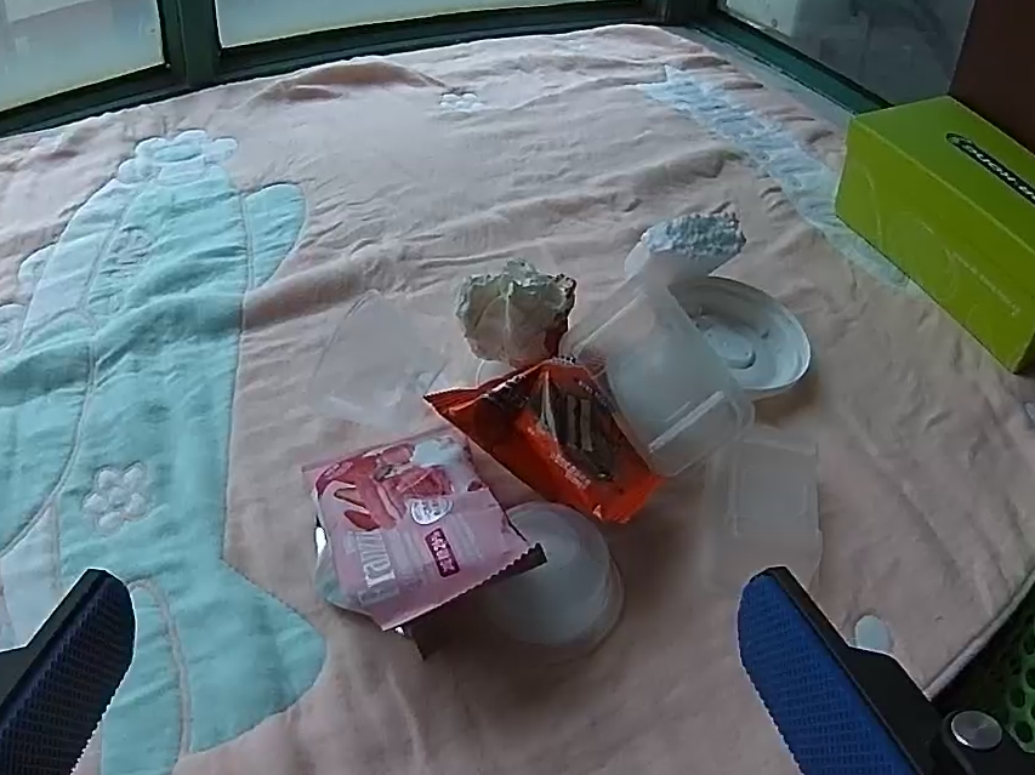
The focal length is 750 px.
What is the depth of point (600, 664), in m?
0.272
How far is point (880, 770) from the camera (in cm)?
6.5
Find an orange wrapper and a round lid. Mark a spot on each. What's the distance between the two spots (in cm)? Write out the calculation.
Orange wrapper: pixel (541, 420), depth ≈ 30.2 cm
Round lid: pixel (562, 600), depth ≈ 28.4 cm
Gap in the image plane ≈ 7.2 cm
Depth gap = 30.2 − 28.4 = 1.8 cm
Distance = √(gap in the image plane² + depth gap²) = √(7.2² + 1.8²) = 7.4 cm
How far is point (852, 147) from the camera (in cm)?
48.0
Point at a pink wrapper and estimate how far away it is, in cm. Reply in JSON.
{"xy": [414, 529], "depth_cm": 26.8}
